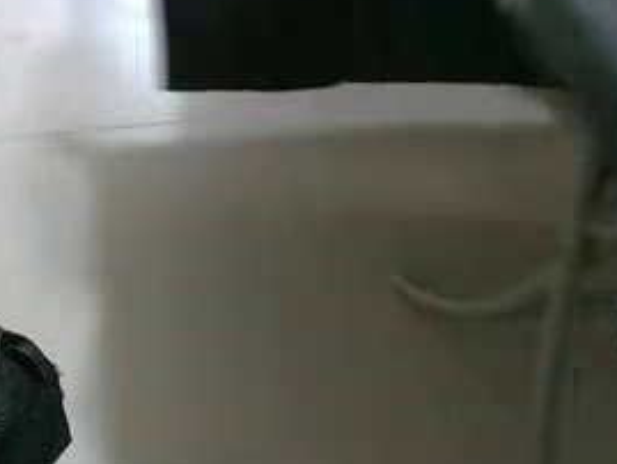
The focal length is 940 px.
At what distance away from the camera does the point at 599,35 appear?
0.229 metres

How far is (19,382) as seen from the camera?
89 millimetres

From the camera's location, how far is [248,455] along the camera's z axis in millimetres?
889

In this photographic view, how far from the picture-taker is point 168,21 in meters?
0.988

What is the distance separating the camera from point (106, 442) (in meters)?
0.889

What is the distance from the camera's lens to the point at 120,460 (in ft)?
2.875

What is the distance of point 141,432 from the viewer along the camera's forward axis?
89.7 cm

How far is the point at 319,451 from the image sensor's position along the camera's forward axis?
0.896 metres
